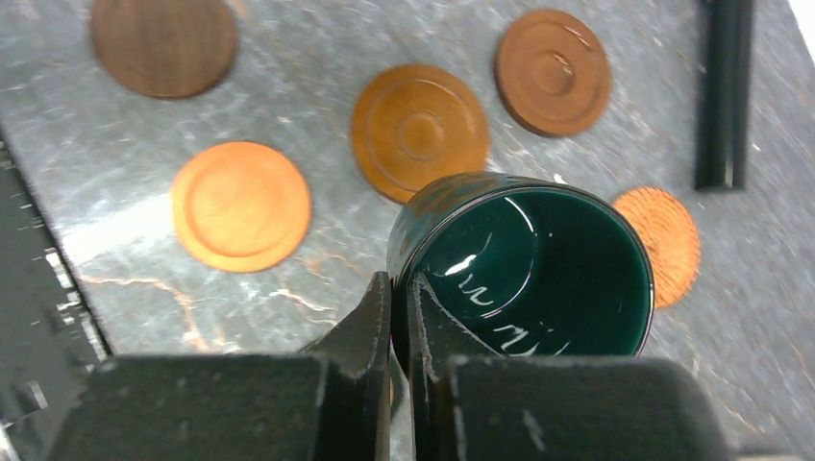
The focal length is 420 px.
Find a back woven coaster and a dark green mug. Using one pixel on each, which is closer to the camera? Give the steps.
Back woven coaster: at (660, 220), depth ≈ 37.0 cm
Dark green mug: at (528, 254), depth ≈ 19.1 cm
Compare the depths: 19.1 < 37.0
Closer: dark green mug
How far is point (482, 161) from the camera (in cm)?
32.5
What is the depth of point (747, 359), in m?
0.391
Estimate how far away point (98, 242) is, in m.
0.263
